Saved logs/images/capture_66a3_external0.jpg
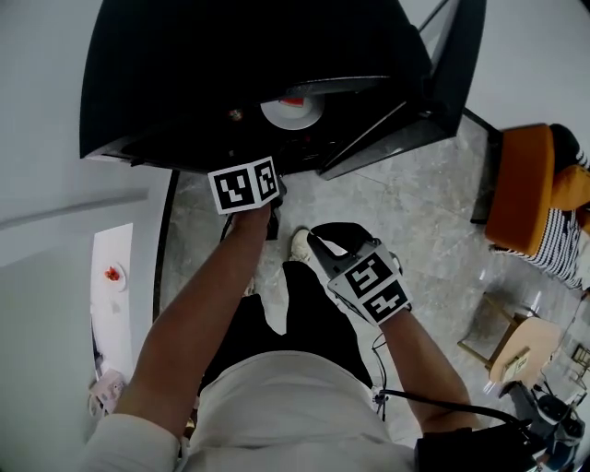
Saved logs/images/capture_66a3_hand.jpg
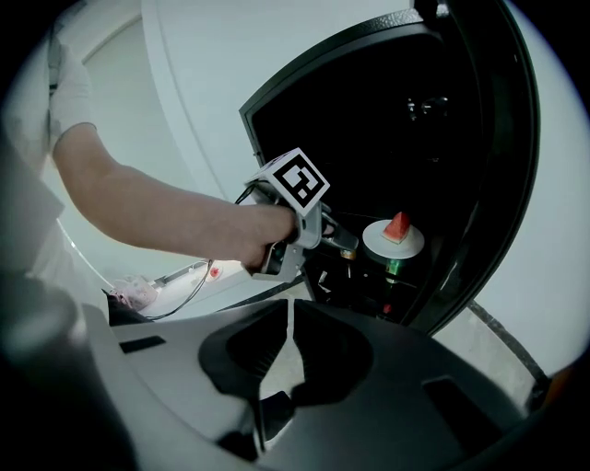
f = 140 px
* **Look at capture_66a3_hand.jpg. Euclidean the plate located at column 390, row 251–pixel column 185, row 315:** 1314mm
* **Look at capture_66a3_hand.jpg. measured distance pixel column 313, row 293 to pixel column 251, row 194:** 461mm
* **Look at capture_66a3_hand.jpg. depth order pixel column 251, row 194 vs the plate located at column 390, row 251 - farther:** The plate located at column 390, row 251
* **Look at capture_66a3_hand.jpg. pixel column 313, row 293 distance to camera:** 521mm
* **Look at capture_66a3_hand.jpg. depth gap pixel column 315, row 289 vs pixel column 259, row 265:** 349mm
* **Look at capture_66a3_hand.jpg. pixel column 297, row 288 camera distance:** 948mm
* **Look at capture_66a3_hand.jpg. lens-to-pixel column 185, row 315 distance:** 803mm
